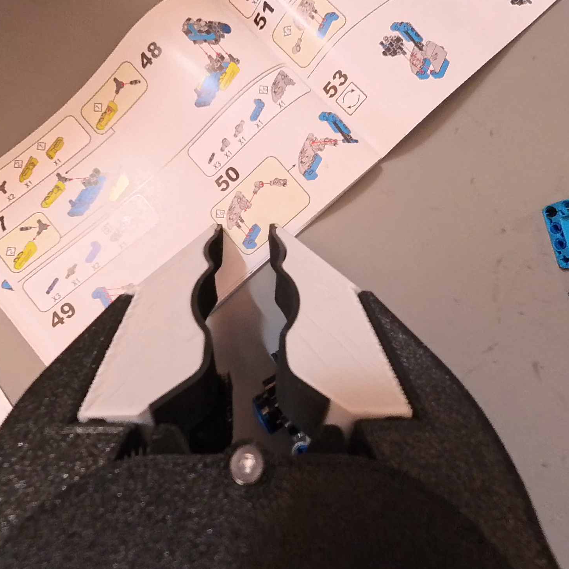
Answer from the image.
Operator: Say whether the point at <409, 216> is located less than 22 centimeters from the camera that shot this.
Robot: Yes.
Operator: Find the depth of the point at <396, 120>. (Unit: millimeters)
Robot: The camera is 155 millimeters from the point at <396, 120>.
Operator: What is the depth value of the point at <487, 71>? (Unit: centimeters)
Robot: The camera is 17.4 centimeters from the point at <487, 71>.
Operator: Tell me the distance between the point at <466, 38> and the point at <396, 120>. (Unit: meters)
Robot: roughly 0.063 meters
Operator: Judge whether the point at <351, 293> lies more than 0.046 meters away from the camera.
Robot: Yes.
